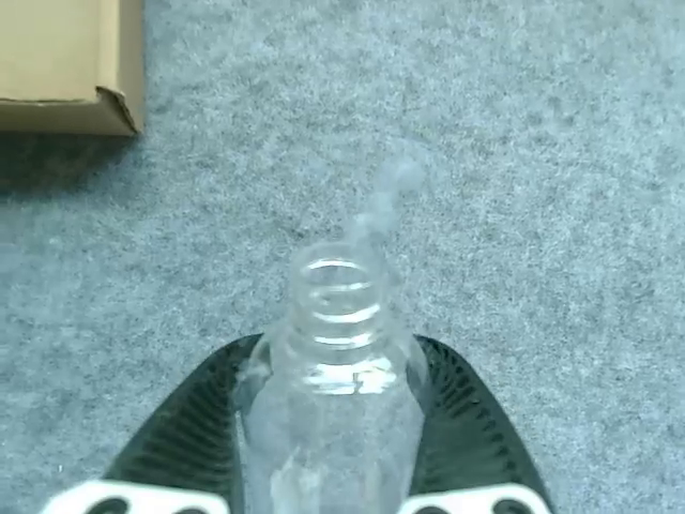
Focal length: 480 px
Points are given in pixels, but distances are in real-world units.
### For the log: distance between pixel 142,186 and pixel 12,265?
5.0 cm

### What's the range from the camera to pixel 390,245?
19.1 cm

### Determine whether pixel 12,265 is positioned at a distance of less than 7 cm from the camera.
no

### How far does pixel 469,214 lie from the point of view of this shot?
19.8 cm

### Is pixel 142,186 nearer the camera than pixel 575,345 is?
yes

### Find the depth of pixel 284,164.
18.4 cm

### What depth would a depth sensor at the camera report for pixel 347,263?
18.5 cm

